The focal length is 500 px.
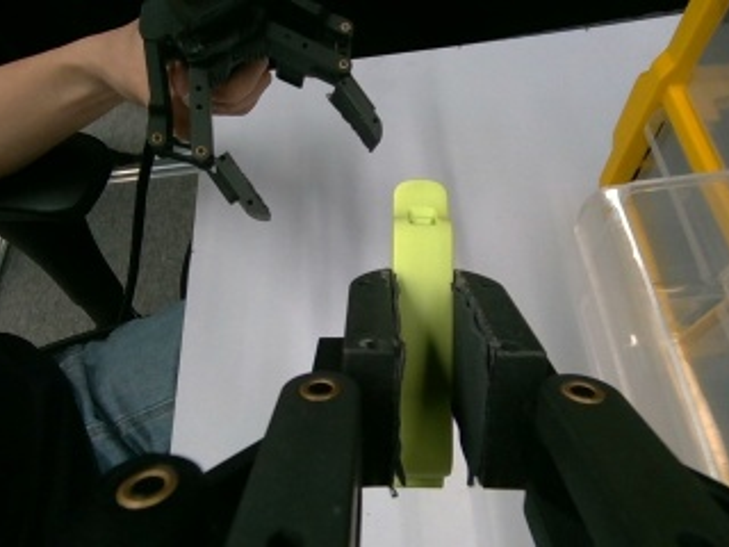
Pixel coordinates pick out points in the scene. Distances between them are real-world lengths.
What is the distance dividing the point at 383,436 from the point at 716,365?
0.876 ft

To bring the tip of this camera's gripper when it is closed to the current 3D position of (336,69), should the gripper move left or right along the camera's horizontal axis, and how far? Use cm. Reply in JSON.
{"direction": "left", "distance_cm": 2.6}

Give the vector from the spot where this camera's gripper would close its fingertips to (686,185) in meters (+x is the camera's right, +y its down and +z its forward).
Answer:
(0.094, -0.035, 0.046)

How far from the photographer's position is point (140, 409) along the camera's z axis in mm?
424

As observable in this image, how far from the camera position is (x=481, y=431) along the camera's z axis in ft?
0.246

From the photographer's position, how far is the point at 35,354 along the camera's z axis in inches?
17.08

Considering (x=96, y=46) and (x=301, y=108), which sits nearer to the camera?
(x=96, y=46)

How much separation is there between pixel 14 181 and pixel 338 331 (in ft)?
0.970

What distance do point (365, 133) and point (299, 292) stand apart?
141mm

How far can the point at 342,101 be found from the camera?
0.280m

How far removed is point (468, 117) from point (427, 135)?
42 millimetres

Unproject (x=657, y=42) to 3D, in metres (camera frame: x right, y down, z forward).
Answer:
(0.279, -0.221, 0.464)

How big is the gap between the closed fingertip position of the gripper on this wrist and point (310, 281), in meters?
0.272

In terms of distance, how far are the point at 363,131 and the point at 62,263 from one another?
39.0cm

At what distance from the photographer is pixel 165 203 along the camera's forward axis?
3.868ft

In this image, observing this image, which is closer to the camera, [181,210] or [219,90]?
[219,90]

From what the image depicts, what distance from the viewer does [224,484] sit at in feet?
0.205

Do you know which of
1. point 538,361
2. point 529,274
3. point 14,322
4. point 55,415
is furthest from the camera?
point 14,322

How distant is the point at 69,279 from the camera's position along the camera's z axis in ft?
1.756

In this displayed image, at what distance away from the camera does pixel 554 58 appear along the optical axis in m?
0.464

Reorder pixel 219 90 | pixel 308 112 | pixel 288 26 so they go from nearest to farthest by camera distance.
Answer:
pixel 288 26, pixel 219 90, pixel 308 112

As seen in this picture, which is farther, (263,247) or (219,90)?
(263,247)

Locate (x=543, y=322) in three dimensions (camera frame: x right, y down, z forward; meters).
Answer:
(0.126, 0.035, 0.347)

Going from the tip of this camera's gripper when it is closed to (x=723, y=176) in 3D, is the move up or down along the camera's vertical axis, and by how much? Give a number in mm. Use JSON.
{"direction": "up", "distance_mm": 38}

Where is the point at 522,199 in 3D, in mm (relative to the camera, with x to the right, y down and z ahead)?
(127, -60, 396)

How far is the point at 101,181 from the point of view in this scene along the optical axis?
42.3 centimetres

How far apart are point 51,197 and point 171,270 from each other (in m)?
0.714
